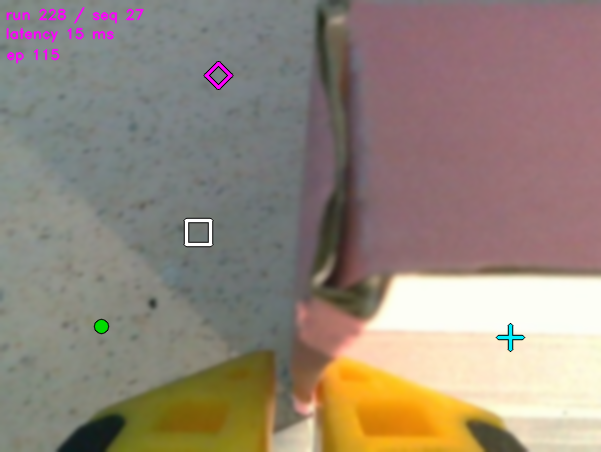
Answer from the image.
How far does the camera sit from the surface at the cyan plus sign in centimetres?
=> 15.4
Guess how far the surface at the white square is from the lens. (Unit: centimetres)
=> 16.5
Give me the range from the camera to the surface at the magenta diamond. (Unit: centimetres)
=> 19.4
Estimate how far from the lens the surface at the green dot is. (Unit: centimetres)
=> 15.0
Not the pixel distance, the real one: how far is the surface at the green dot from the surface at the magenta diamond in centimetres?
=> 12.0
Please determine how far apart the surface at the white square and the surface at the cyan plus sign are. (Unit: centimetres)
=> 12.2
